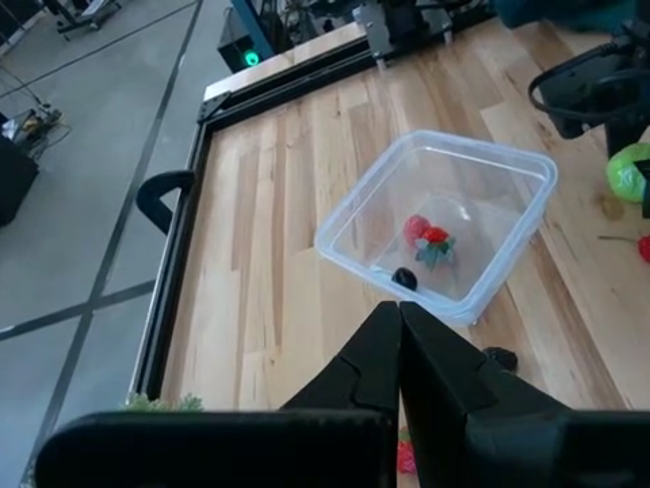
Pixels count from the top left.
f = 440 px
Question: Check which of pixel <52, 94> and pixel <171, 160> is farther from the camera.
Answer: Farther: pixel <52, 94>

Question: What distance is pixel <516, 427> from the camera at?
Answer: I'd estimate 0.044 m.

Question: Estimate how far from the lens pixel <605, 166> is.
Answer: That's 0.393 m.

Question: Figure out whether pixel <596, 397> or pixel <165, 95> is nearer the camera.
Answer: Pixel <596, 397> is closer to the camera.

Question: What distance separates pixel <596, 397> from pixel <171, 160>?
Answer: I get 2.708 m.

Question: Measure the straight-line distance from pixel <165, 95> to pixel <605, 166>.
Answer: Looks like 3.412 m.

